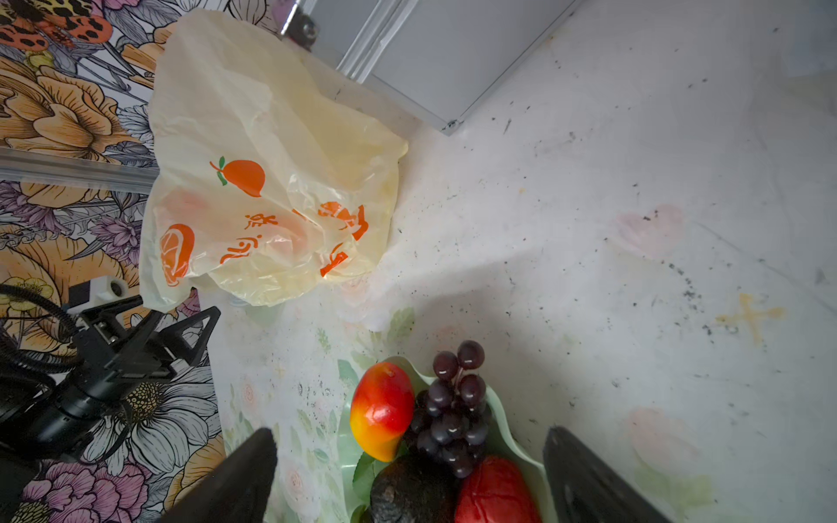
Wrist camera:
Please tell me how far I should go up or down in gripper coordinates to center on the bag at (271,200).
Shift 1.0 inches up.
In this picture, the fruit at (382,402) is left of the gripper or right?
Pretty sure it's left.
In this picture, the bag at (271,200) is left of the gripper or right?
Pretty sure it's left.
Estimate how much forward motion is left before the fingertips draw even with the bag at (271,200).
That'd be 8.3 inches.
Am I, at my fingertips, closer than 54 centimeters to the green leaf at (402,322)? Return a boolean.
True
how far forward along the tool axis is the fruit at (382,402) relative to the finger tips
3.6 inches.
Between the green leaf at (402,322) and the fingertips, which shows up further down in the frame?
The fingertips are further down in the frame.
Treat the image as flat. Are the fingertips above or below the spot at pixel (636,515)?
In the image, the fingertips are above the spot at pixel (636,515).
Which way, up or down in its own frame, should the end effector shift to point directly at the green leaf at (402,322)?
It's down in the gripper's frame.
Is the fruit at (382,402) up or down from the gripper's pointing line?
You'd move down.
